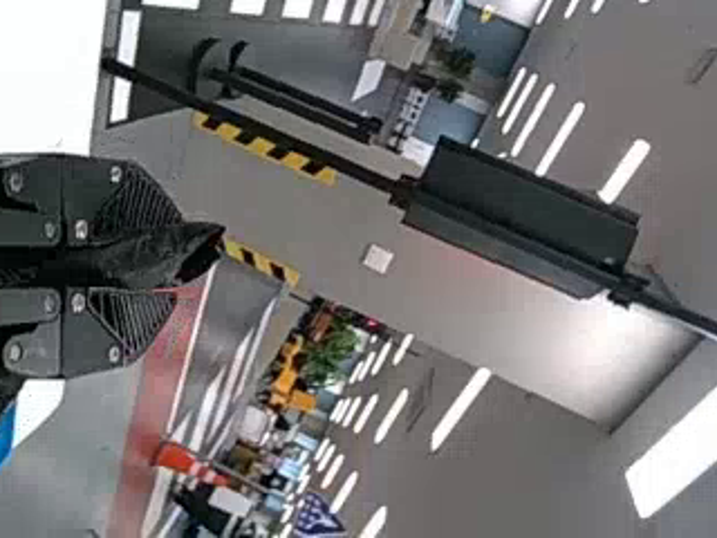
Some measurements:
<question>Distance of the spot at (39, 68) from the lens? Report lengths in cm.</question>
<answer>Around 46.0 centimetres</answer>
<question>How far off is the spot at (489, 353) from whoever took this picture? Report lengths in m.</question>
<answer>Around 2.566 metres</answer>
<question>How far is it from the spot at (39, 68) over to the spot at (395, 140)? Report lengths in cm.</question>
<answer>Around 1320.4 centimetres</answer>
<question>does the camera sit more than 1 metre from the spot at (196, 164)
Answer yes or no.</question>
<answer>Yes</answer>
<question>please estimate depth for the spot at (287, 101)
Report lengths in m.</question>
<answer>Around 2.289 metres</answer>
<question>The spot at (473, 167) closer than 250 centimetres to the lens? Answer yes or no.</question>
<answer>Yes</answer>
